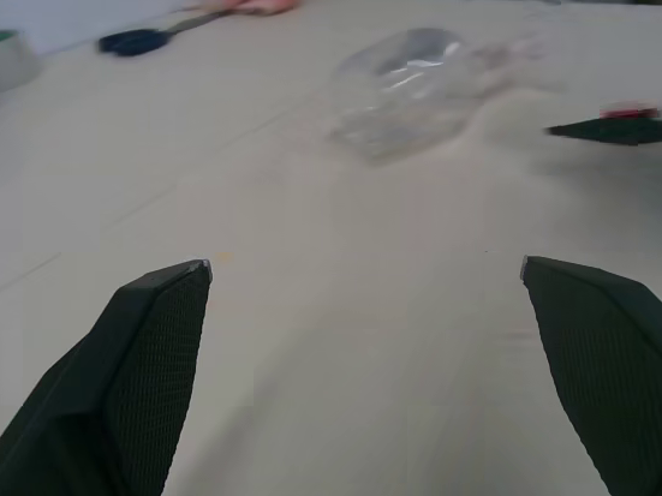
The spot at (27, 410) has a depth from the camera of 5.9 cm.
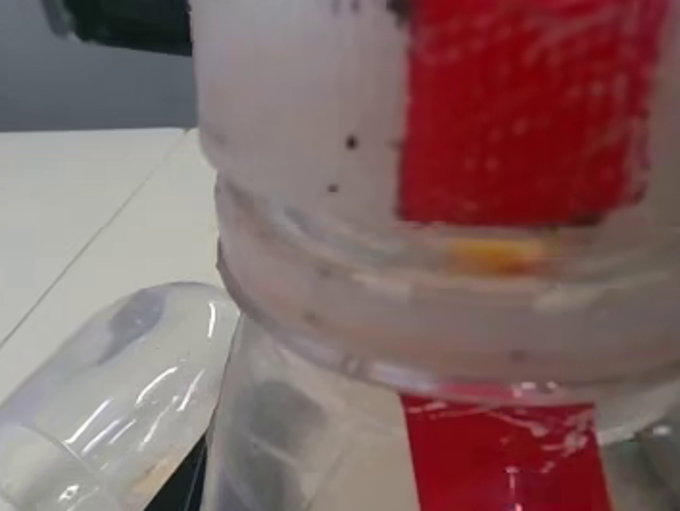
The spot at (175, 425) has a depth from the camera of 24.1 cm.
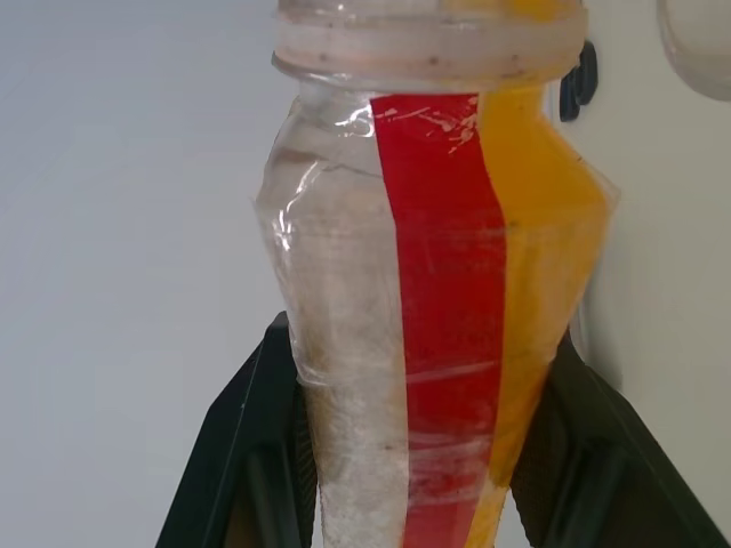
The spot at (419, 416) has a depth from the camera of 6.3 cm.
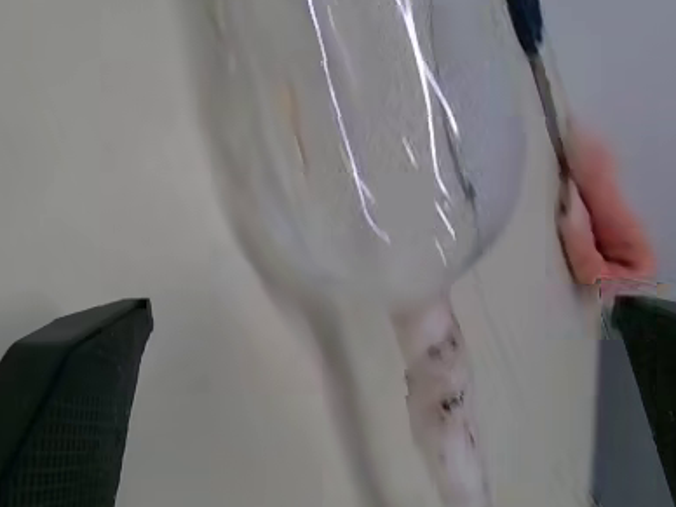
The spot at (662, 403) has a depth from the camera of 9.0 cm.
